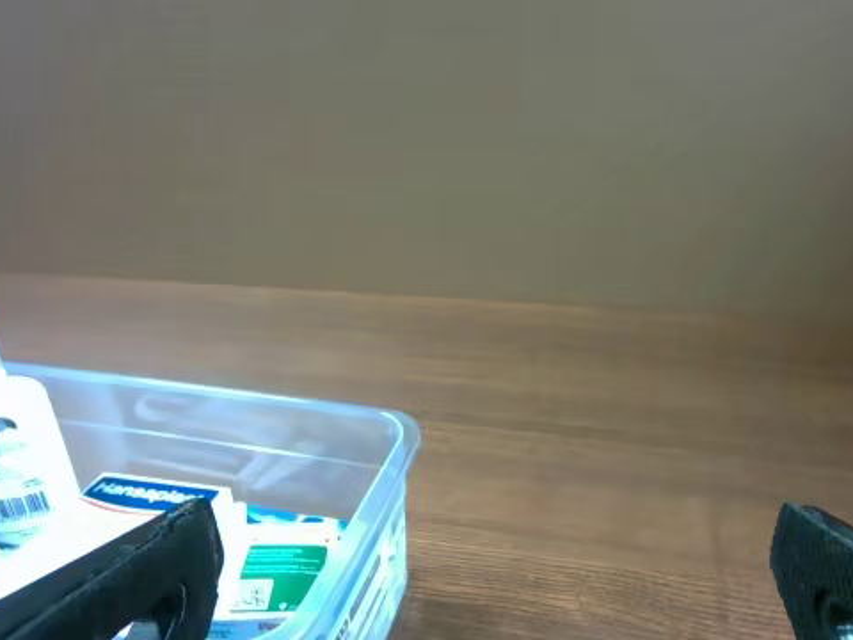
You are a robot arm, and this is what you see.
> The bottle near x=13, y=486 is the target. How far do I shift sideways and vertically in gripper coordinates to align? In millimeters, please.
258 to the left, then 130 down
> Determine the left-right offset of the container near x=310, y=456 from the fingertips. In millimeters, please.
108 to the left
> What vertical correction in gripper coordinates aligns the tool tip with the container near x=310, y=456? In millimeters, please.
121 down
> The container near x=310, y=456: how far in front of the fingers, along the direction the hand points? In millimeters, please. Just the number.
173
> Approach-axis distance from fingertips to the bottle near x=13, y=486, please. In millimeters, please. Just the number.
158
